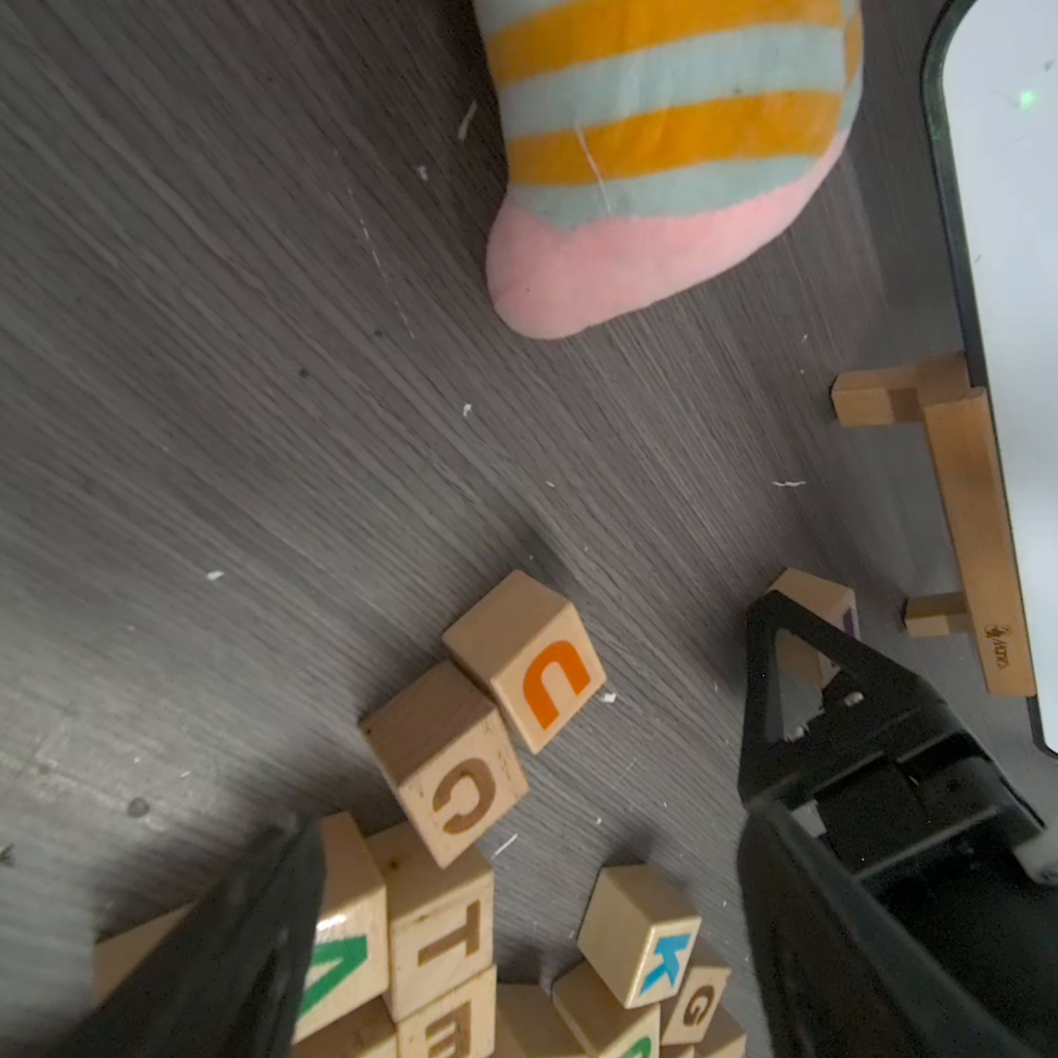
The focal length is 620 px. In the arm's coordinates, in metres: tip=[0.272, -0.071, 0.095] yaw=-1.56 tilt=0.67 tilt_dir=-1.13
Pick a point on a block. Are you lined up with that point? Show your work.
Block: at (518, 642)
Going straight down, the gripper lands at: (333, 649)
Error right in the image: about 0.040 m
Error up in the image: about 0.001 m
Image right, in the arm's axes = (cos(yaw), sin(yaw)) = (cos(-1.56), sin(-1.56)) = (0.011, -1.000)
Image up, in the arm's axes = (-sin(yaw), cos(yaw)) = (1.000, 0.011)
Move = error right * image right + error up * image up = 0.040 * (0.011, -1.000) + 0.001 * (1.000, 0.011) = (0.001, -0.040) m
Target = tip + move = (0.272, -0.071) + (0.001, -0.040) = (0.273, -0.111) m
Distance to move = sqrt(0.001^2 + (-0.040)^2) = 0.040 m
Lined up (within 0.02 m)? 0.040 >= 0.02, so no
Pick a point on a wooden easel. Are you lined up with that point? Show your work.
Wooden easel: at (925, 395)
Going straight down, the gripper lands at: (333, 649)
Error right in the image: about 0.208 m
Error up in the image: about 0.054 m
Image right, in the arm's axes = (cos(yaw), sin(yaw)) = (cos(-1.56), sin(-1.56)) = (0.011, -1.000)
Image up, in the arm's axes = (-sin(yaw), cos(yaw)) = (1.000, 0.011)
Move = error right * image right + error up * image up = 0.208 * (0.011, -1.000) + 0.054 * (1.000, 0.011) = (0.056, -0.207) m
Target = tip + move = (0.272, -0.071) + (0.056, -0.207) = (0.328, -0.278) m
Distance to move = sqrt(0.056^2 + (-0.207)^2) = 0.214 m
Lined up (within 0.02 m)? 0.214 >= 0.02, so no
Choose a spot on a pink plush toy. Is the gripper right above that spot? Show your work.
Pink plush toy: at (672, 71)
Going straight down, the gripper lands at: (333, 649)
Error right in the image: about 0.041 m
Error up in the image: about 0.113 m
Image right, in the arm's axes = (cos(yaw), sin(yaw)) = (cos(-1.56), sin(-1.56)) = (0.011, -1.000)
Image up, in the arm's axes = (-sin(yaw), cos(yaw)) = (1.000, 0.011)
Move = error right * image right + error up * image up = 0.041 * (0.011, -1.000) + 0.113 * (1.000, 0.011) = (0.113, -0.040) m
Target = tip + move = (0.272, -0.071) + (0.113, -0.040) = (0.385, -0.111) m
Distance to move = sqrt(0.113^2 + (-0.040)^2) = 0.120 m
Lined up (within 0.02 m)? 0.120 >= 0.02, so no
